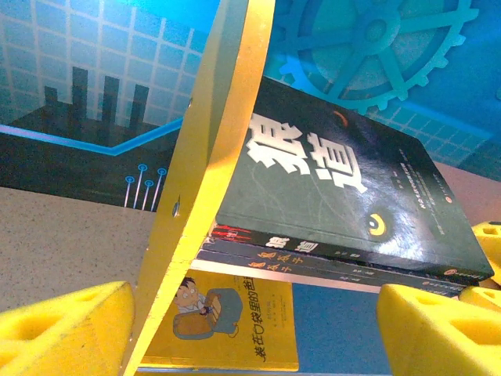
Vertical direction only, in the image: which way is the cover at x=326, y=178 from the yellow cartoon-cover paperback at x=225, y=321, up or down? up
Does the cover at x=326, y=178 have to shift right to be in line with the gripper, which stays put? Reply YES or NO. NO
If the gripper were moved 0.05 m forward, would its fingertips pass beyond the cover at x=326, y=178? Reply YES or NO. NO
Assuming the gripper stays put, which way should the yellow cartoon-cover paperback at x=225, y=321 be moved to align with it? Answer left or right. right
